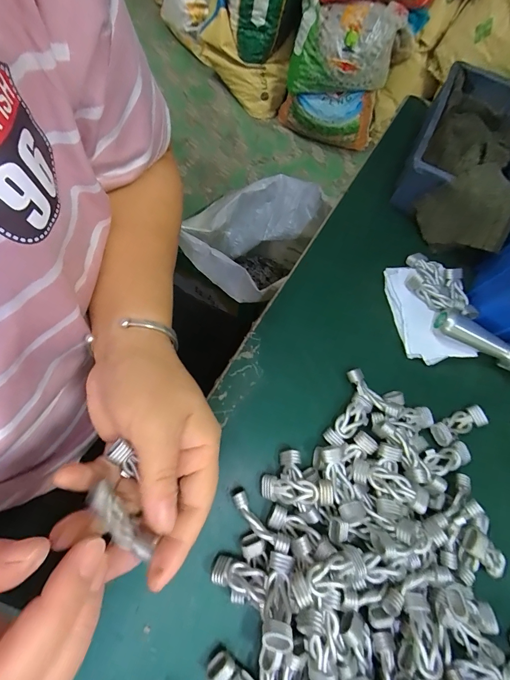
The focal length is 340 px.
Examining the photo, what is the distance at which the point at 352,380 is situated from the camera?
254 mm

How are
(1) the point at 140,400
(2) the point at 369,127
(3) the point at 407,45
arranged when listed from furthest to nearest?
(2) the point at 369,127 > (3) the point at 407,45 > (1) the point at 140,400

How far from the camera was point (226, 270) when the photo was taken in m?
0.453

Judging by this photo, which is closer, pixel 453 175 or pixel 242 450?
pixel 242 450

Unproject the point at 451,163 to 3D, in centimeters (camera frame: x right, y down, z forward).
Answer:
(15.5, -13.9, 26.8)

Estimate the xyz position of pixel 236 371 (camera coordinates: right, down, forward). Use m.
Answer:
(-0.014, 0.024, 0.254)

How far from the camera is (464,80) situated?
0.294 meters

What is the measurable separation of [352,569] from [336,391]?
0.366 feet

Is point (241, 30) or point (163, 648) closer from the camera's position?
point (163, 648)

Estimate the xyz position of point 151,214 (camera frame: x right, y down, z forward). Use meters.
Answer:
(-0.077, -0.093, 0.250)

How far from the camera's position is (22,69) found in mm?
141

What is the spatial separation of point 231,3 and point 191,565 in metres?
1.925

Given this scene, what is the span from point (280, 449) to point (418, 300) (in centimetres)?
16.4

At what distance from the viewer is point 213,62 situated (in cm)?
146.5

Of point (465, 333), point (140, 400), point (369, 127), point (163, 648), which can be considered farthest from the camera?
point (369, 127)

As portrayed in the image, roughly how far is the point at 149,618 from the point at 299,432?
143 mm

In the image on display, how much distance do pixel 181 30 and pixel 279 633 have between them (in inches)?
87.76

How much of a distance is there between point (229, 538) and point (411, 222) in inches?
11.71

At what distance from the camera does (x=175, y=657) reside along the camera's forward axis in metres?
0.198

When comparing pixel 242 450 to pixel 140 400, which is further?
pixel 242 450

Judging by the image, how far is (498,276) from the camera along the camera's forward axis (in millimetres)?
261

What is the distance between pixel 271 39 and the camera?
1382mm

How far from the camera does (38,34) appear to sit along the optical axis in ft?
0.435
